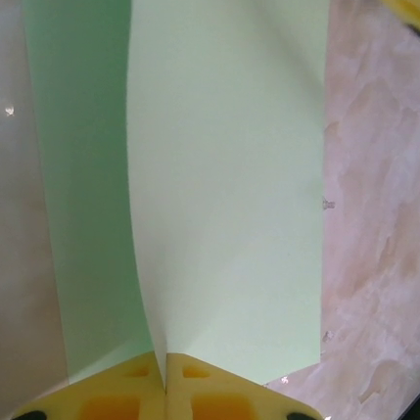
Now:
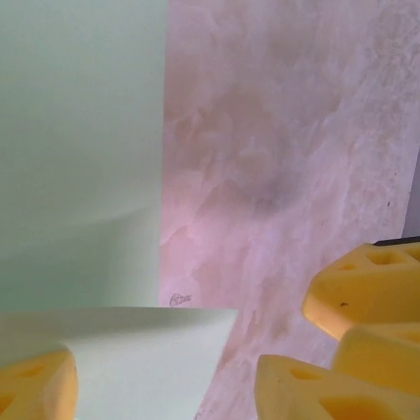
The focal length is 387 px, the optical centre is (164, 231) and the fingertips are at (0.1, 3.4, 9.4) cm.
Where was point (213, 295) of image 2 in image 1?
[354, 207]
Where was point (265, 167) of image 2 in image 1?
[416, 71]
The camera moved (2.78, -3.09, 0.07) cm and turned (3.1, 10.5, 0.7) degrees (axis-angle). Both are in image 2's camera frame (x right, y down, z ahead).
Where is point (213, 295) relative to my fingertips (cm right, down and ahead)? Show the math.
In image 1: (354, 207)
Lens distortion: small
Without the rotation = (354, 207) rotated by (-3.1, -10.5, -0.7) degrees = (272, 227)
Parallax in y = 227 - 295 = -68 px
Pixels from centre = 227 - 231 = -4 px
Depth = (focal length * move down - pixels from centre * move ahead) / parallax = (387 * (-3.09) - (-4) * 0.07) / (-68) = (-1195.83 - (-0.28)) / (-68) = -1195.55 / (-68) = 17.6 cm
Right of the camera = (x - centre x) * depth / focal length = (213 - 164) * 17.6 / 387 = 2.2 cm
Down from the camera = (y - centre y) * depth / focal length = (295 - 231) * 17.6 / 387 = 2.9 cm
Offset = (right, down, depth) - fingertips = (2.2, 2.9, 17.6) - (0.1, 3.4, 9.4) = (2.1, -0.5, 8.2) cm
Between the fingers? no
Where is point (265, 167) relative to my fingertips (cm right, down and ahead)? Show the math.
In image 1: (416, 71)
Lens distortion: small
Without the rotation = (416, 71) rotated by (-3.1, -10.5, -0.7) degrees = (320, 106)
Parallax in y = 106 - 167 = -61 px
Pixels from centre = 106 - 231 = -125 px
Depth = (focal length * move down - pixels from centre * move ahead) / parallax = (387 * (-3.09) - (-125) * 0.07) / (-61) = (-1195.83 - (-8.75)) / (-61) = -1187.08 / (-61) = 19.5 cm
Right of the camera = (x - centre x) * depth / focal length = (265 - 164) * 19.5 / 387 = 5.1 cm
Down from the camera = (y - centre y) * depth / focal length = (167 - 231) * 19.5 / 387 = -3.2 cm
Offset = (right, down, depth) - fingertips = (5.1, -3.2, 19.5) - (0.1, 3.4, 9.4) = (5.0, -6.6, 10.1) cm
Between the fingers? no
